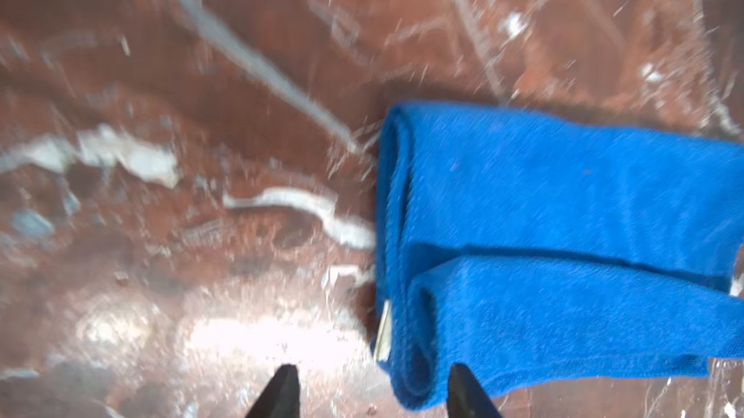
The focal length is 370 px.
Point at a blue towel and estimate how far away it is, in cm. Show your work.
Position in the image: (562, 237)
Opposite edges: (573, 124), (584, 377)
Span in pixels = √((584 − 573)² + (377 − 124)²) = 253 px
Physical span ≈ 14.7 cm
Distance from the camera = focal length × physical span ÷ span in pixels = 370 × 14.7 ÷ 253 = 21.5 cm
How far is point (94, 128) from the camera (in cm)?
12.8
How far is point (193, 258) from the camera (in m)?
0.144
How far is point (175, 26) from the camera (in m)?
0.134
